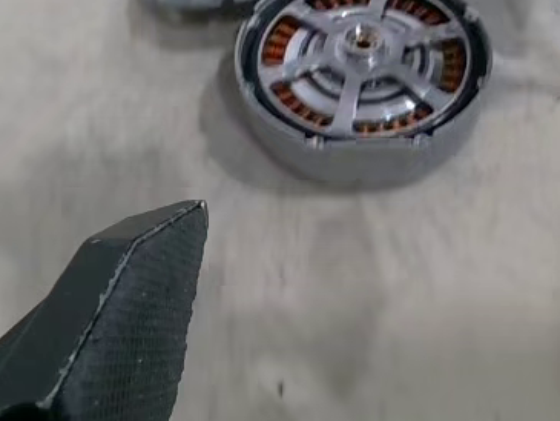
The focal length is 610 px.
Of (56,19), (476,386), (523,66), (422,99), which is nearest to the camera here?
(476,386)

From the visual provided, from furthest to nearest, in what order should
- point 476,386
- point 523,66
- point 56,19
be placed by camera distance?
point 56,19, point 523,66, point 476,386

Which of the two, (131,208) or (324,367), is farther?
(131,208)

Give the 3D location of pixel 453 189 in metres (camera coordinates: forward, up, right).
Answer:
(0.210, 0.007, 0.062)

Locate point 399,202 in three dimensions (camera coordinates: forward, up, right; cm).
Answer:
(21.0, 0.3, 4.2)

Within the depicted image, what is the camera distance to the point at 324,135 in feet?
0.660

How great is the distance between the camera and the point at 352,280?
19.6 cm

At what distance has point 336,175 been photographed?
210 mm

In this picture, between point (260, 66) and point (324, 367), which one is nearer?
point (324, 367)

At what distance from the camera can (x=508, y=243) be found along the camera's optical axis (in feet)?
0.645

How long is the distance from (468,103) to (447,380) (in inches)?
3.58

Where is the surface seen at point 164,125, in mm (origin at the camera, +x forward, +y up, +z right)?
(239, 33, -44)

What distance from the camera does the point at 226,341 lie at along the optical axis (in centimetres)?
19.0

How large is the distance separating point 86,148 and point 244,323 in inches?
3.77

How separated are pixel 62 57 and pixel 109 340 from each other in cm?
22.0

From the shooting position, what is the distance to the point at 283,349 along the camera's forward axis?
0.613 ft

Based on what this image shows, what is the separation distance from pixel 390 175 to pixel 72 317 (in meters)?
0.155

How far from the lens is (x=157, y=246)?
8.6cm

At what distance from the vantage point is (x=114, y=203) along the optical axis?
0.222 meters

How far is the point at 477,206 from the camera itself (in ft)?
0.675

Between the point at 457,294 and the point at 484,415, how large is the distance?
0.037m

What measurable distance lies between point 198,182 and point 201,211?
114 mm

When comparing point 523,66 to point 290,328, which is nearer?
point 290,328
